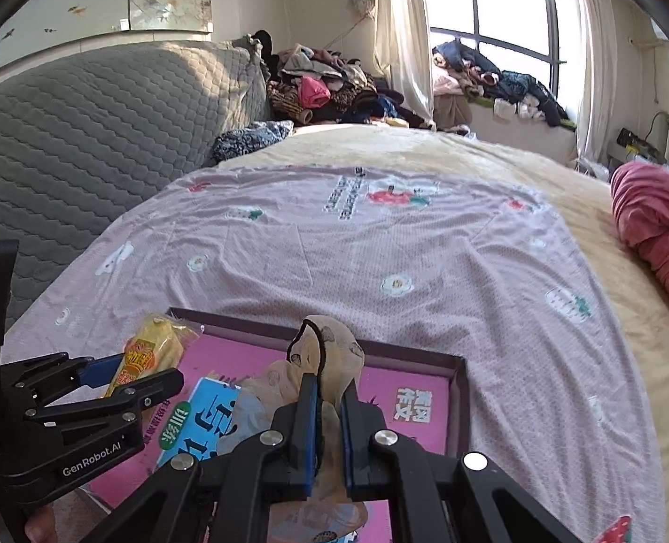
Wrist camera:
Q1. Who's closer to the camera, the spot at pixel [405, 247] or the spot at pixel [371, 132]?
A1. the spot at pixel [405, 247]

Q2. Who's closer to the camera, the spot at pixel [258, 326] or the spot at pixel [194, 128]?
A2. the spot at pixel [258, 326]

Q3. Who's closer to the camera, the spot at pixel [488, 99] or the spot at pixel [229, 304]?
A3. the spot at pixel [229, 304]

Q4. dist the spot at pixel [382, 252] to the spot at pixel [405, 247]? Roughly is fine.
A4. 3cm

